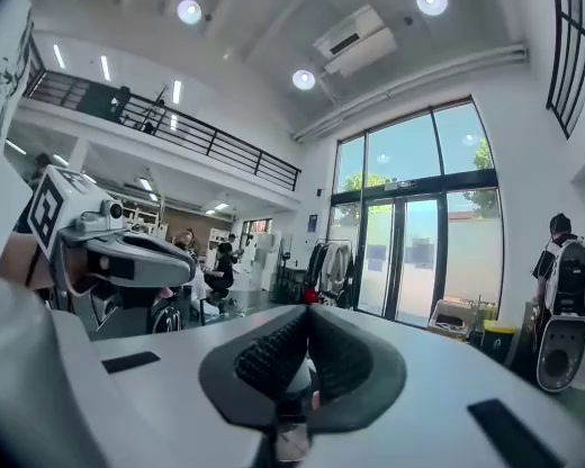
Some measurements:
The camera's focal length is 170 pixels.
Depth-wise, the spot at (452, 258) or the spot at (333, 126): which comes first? The spot at (452, 258)
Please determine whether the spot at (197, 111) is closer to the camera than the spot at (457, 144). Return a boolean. False
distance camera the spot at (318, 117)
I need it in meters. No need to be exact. 5.7 m
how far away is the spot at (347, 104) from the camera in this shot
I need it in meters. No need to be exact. 4.3 m
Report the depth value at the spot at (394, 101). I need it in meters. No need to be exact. 3.5 m
